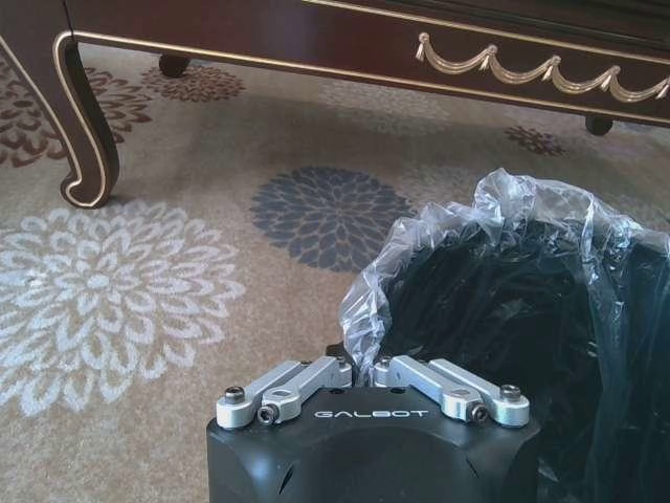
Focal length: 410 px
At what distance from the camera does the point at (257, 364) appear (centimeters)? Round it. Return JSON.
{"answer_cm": 60}
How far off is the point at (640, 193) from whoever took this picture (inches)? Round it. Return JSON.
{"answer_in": 49}
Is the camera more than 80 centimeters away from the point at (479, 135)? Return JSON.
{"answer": true}
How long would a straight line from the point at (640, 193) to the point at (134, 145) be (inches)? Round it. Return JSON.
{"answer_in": 56}
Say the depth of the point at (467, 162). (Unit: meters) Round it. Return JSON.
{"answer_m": 1.19}
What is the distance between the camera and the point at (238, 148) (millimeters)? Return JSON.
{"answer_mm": 1034}
